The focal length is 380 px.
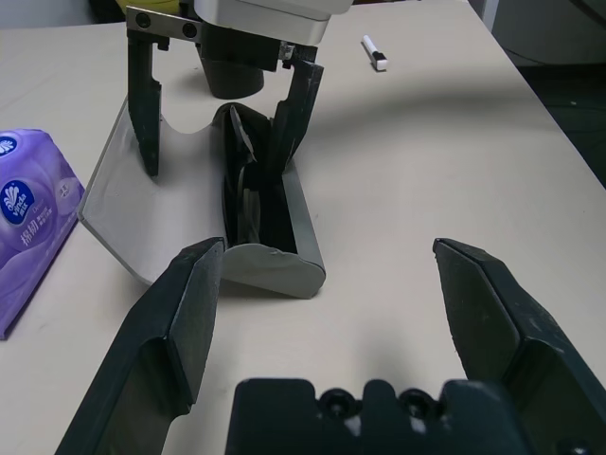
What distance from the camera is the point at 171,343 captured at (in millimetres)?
76

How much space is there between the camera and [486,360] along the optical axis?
89 millimetres

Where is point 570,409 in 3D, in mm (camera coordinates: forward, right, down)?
(67, 49, 33)

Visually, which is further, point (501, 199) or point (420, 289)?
point (501, 199)

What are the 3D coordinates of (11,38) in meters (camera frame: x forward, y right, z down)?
(0.696, -0.548, -0.353)

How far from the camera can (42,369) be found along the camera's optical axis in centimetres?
17.8

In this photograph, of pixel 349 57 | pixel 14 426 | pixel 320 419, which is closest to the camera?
pixel 320 419

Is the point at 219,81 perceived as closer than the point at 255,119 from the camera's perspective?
No

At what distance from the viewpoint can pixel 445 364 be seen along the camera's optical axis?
6.30 inches

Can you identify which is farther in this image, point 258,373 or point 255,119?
point 255,119

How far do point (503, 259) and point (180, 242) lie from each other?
174 millimetres

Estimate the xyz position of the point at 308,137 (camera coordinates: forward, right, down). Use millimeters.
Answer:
(315, 4, -75)

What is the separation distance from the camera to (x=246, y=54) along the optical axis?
0.208 meters

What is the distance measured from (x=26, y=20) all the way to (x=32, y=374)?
1.941m

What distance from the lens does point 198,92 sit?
414 millimetres

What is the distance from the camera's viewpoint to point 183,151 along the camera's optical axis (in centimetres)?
25.8

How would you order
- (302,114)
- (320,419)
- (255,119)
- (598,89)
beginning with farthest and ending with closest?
(598,89), (255,119), (302,114), (320,419)

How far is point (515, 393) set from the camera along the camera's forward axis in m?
0.080

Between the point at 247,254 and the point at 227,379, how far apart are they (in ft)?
0.186

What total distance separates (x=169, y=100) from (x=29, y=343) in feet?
0.964

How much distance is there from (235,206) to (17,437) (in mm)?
143

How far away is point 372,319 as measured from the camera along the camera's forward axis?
0.180 meters

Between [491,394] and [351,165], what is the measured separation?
23.0 centimetres
